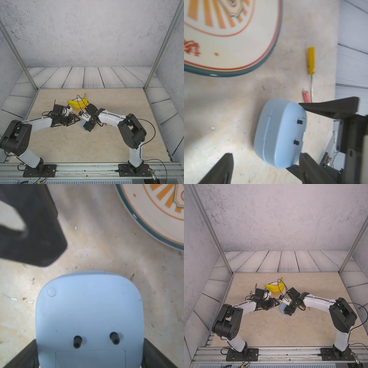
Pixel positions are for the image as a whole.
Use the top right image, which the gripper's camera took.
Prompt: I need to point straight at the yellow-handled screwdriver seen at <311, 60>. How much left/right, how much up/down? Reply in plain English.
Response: 0.126 metres right and 0.046 metres up.

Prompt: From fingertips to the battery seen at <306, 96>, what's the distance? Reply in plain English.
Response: Something like 0.211 metres.

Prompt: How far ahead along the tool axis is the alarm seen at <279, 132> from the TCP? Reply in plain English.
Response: I'd say 0.033 metres.

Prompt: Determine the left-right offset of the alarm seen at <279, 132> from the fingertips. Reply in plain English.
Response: About 0.020 metres right.

